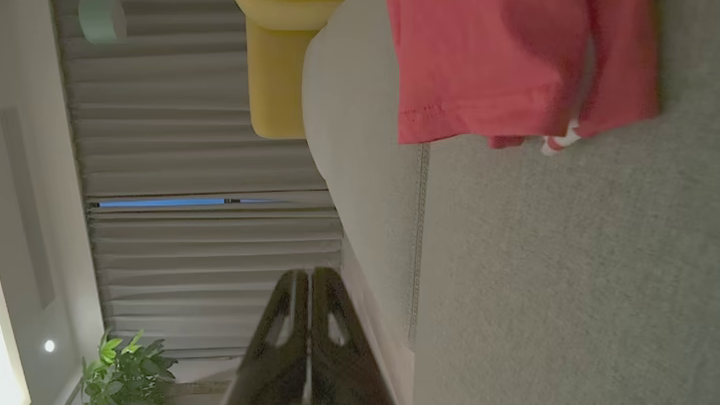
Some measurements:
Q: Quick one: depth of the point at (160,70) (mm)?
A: 3467 mm
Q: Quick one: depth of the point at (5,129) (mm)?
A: 3029 mm
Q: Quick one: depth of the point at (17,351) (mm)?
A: 3031 mm
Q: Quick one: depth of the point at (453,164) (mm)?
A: 336 mm
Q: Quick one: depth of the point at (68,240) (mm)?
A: 3586 mm
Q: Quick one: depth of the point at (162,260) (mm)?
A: 3832 mm
